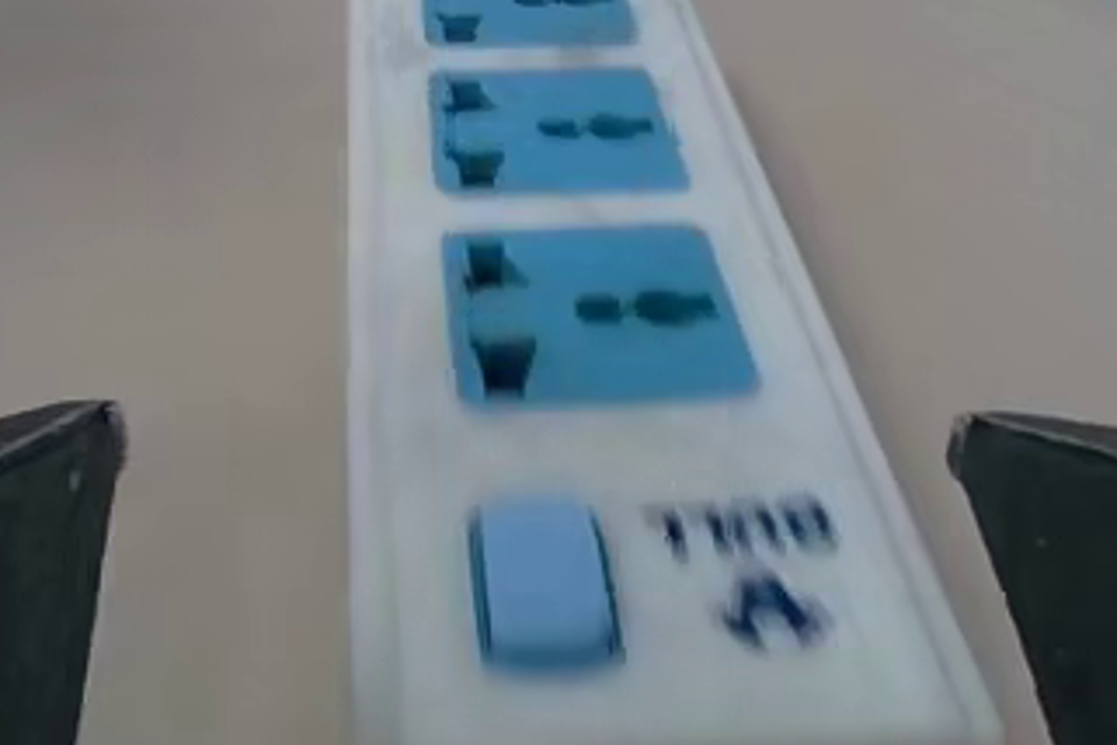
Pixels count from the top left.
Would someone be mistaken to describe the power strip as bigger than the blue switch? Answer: No.
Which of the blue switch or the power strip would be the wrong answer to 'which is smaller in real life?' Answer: The power strip.
